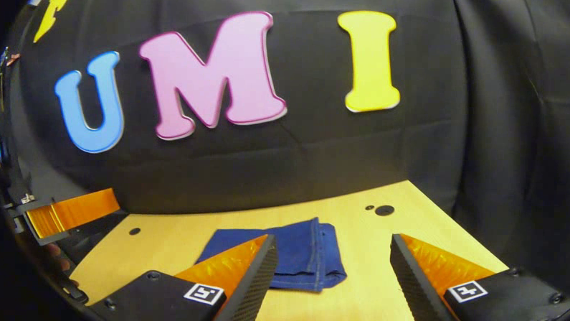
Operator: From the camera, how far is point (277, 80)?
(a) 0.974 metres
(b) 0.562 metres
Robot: (b)
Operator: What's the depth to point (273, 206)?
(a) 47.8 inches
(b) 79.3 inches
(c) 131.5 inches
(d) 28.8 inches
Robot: (d)
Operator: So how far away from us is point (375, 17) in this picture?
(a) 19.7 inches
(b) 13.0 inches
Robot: (a)
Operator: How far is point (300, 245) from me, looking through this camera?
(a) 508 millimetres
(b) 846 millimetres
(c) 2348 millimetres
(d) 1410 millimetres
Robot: (a)
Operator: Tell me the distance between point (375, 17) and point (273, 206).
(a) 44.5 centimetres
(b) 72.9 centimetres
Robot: (b)
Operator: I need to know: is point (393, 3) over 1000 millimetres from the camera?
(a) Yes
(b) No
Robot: (b)
